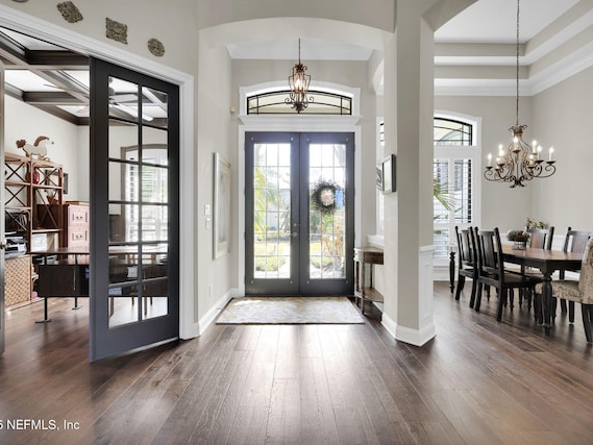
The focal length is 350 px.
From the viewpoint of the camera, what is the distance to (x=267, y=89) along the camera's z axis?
5463mm

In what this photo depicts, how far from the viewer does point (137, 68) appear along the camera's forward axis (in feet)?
10.00

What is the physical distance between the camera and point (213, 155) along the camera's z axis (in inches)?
163

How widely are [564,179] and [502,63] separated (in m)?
2.24

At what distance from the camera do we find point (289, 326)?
3872 mm

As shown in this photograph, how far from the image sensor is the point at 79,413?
2.12 metres

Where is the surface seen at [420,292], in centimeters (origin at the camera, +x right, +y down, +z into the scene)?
(119, 67, 334)

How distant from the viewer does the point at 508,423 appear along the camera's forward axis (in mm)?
2026

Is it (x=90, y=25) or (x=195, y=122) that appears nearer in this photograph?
(x=90, y=25)

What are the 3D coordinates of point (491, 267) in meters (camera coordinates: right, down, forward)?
(2.41, 0.55, 4.30)

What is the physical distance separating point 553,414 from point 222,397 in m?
2.07

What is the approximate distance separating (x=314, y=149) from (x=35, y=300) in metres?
4.63

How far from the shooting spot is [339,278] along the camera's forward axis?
5.47 m

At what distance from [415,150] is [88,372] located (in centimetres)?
337

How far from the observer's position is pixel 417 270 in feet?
11.0

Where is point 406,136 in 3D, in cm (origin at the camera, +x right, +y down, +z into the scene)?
(107, -84, 337)

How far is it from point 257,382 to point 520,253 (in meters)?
3.39

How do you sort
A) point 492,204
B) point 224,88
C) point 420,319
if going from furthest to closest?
point 492,204
point 224,88
point 420,319

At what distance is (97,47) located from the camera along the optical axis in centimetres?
275

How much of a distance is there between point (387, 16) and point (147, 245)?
10.7 feet

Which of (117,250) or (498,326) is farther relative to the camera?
(498,326)

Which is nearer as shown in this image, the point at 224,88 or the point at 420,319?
the point at 420,319

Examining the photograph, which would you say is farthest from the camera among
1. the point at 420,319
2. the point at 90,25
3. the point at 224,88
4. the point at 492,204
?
the point at 492,204
